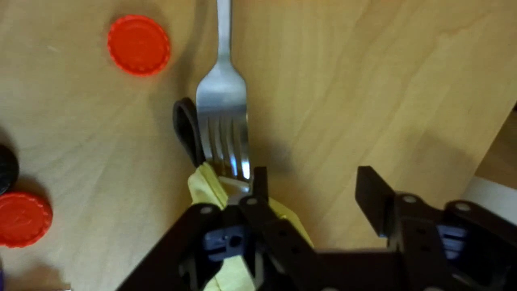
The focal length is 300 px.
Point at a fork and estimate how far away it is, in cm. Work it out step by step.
Pixel: (221, 87)
Edges: (196, 92), (245, 90)
Apparent size = √((245 - 196)² + (92 - 90)²) = 49 px
Actual size ≈ 2.6 cm
Distance = focal length × actual size / apparent size = 300 × 2.6 / 49 = 15.9 cm
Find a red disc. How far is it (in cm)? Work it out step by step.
Pixel: (139, 47)
Edges: (138, 15), (138, 75)
Apparent size = 75 - 15 = 60 px
Actual size ≈ 3.1 cm
Distance = focal length × actual size / apparent size = 300 × 3.1 / 60 = 15.5 cm
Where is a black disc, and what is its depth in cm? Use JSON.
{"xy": [9, 167], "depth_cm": 15.8}
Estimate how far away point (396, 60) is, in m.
0.20
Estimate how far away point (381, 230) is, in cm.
13.7
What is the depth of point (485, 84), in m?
0.22
